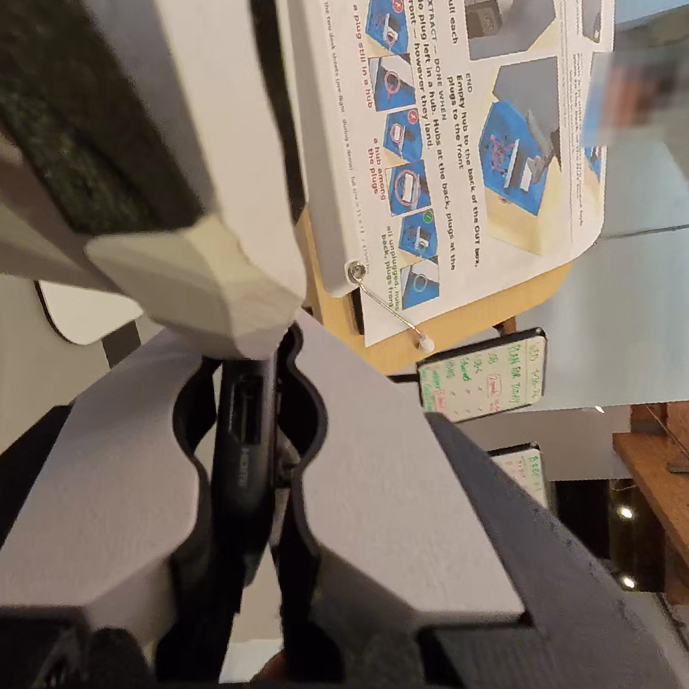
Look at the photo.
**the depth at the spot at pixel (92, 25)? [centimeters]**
~3.1 cm.

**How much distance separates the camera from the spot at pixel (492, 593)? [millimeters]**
~69 mm.

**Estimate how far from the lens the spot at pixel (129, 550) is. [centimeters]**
~6.5 cm.

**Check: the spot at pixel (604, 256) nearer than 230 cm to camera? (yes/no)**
No.

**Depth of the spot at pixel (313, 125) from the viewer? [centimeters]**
~27.6 cm.

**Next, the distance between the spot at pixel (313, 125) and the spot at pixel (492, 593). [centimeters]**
~25.2 cm.

